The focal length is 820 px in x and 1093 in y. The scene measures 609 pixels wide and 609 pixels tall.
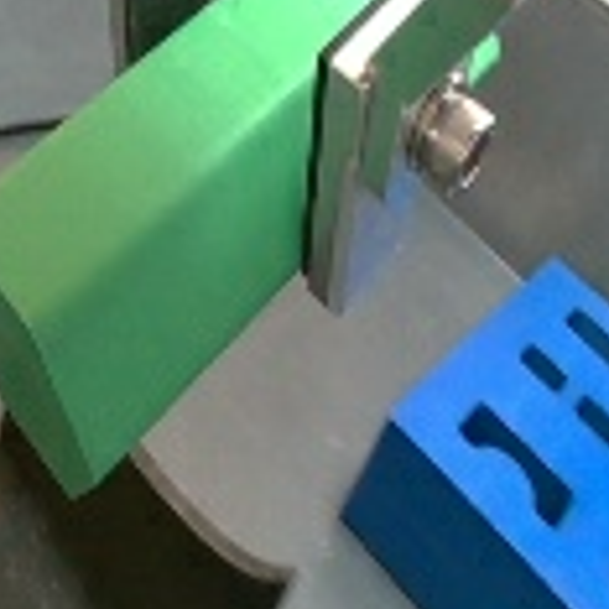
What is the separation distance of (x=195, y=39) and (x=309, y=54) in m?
0.019

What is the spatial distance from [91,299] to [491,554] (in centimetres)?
25.6

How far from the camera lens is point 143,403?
0.133 m

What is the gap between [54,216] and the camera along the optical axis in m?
0.118

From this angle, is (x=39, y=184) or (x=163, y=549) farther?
(x=163, y=549)

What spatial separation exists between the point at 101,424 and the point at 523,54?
1.777ft

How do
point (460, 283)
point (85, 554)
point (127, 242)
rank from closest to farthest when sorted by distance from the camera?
point (127, 242) → point (85, 554) → point (460, 283)

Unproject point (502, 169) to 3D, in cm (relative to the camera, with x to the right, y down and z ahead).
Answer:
(14.4, -7.5, 62.1)

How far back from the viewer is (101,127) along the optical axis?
126 mm

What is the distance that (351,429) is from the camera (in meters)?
0.416

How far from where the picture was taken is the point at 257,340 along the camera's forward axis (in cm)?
42.8

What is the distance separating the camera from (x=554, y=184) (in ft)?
1.984

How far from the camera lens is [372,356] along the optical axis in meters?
0.468

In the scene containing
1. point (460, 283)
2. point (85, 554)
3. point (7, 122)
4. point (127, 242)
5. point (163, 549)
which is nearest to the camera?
point (127, 242)

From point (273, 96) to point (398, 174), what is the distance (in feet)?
0.076

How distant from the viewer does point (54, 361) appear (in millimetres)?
113

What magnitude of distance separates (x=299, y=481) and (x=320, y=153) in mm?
249

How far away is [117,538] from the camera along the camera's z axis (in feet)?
0.878

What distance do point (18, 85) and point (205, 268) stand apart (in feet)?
1.168

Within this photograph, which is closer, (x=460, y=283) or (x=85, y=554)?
(x=85, y=554)

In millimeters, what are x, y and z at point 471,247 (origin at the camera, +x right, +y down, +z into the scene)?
(121, -31, 615)

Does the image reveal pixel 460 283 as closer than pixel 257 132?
No

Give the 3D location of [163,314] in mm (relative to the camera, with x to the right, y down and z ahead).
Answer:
(-22, 1, 128)
